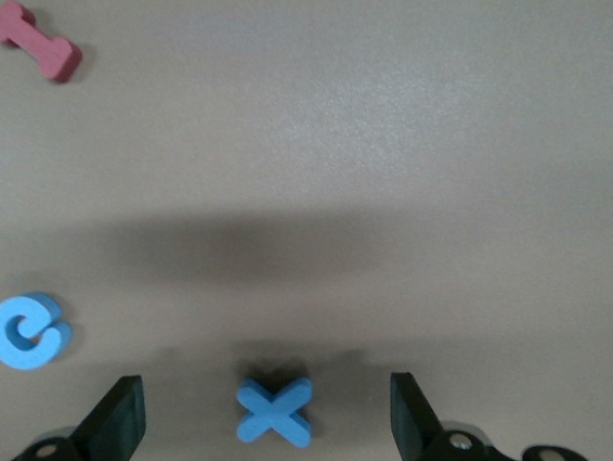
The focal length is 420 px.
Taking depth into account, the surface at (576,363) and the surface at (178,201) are 0.184 m apart.
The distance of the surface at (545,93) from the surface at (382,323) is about 0.114 m.
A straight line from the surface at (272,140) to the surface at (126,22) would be 0.075 m long.
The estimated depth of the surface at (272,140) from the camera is 0.170 m.
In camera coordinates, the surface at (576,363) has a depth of 0.182 m.
